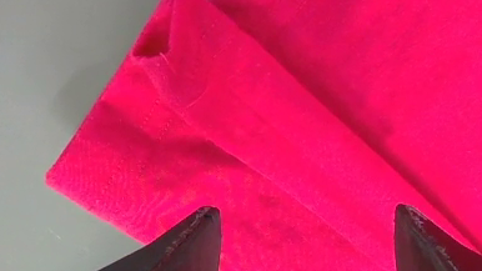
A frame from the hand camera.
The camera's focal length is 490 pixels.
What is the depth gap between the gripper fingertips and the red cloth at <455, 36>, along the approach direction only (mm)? approximately 45 millimeters
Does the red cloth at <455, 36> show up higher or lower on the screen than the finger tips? higher
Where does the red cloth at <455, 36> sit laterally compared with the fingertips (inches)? right: 1.8 inches
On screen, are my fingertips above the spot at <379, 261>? yes
